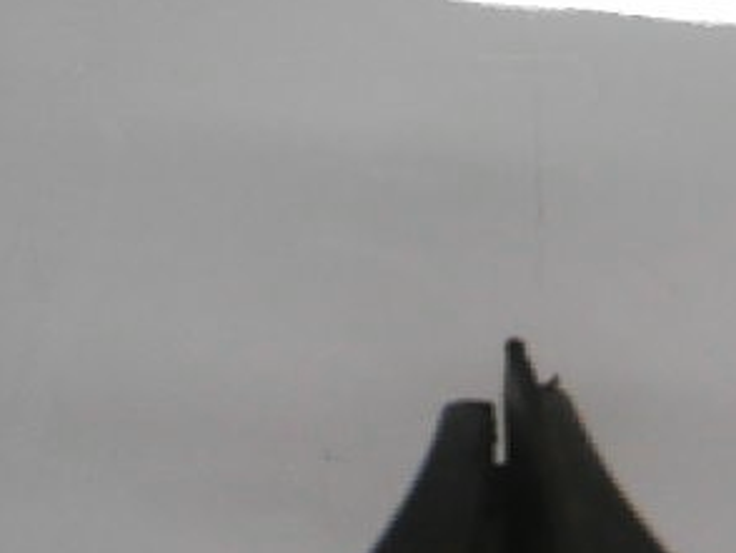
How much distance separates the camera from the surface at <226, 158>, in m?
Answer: Relative to the camera, the surface at <226, 158> sits at a depth of 0.319 m.
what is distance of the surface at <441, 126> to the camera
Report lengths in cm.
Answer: The distance between the lens and the surface at <441, 126> is 30.9 cm.
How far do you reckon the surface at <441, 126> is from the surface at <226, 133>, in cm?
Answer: The surface at <226, 133> lies at a distance from the surface at <441, 126> of about 5.5 cm.
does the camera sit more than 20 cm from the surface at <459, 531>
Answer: no
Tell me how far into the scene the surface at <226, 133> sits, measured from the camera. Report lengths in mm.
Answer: The surface at <226, 133> appears at a camera distance of 318 mm.
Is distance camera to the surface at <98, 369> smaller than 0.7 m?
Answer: yes
